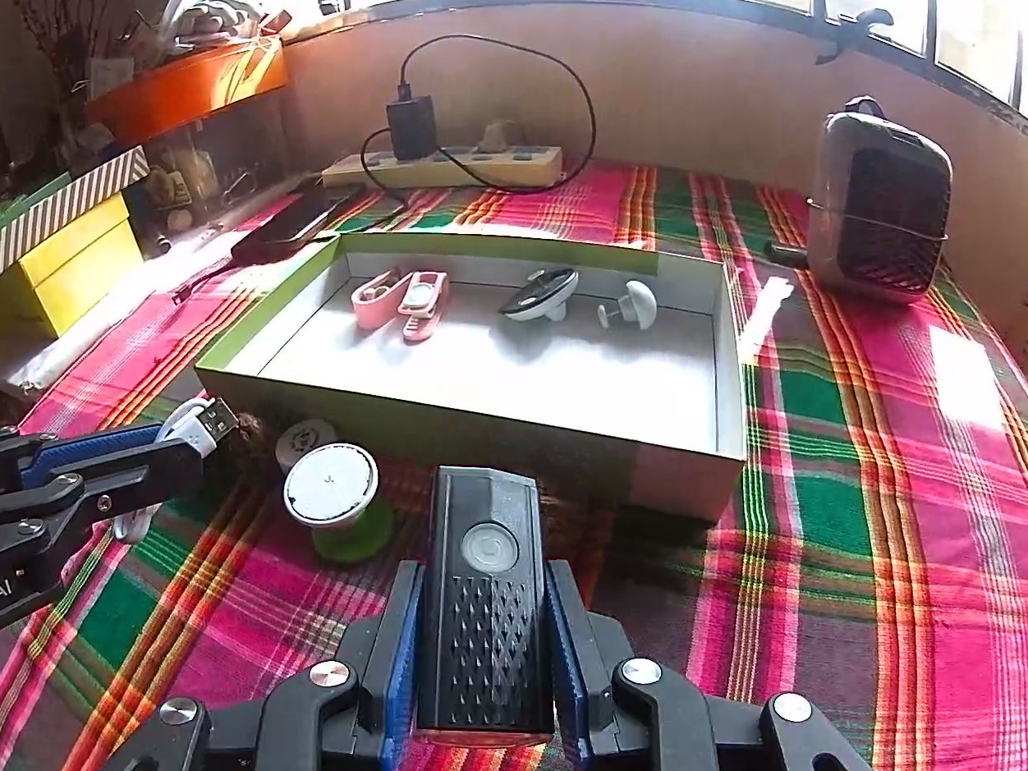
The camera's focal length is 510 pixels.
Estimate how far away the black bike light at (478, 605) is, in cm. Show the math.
True span ≈ 2.5 cm
Edges: (422, 605), (545, 607)
Apparent span = √((545 - 422)² + (607 - 605)²) = 123 px
Distance = focal length · true span / apparent span = 510 · 2.5 / 123 = 10.4 cm
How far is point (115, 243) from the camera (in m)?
0.406
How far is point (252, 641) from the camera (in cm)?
15.9
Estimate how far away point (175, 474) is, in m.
0.138
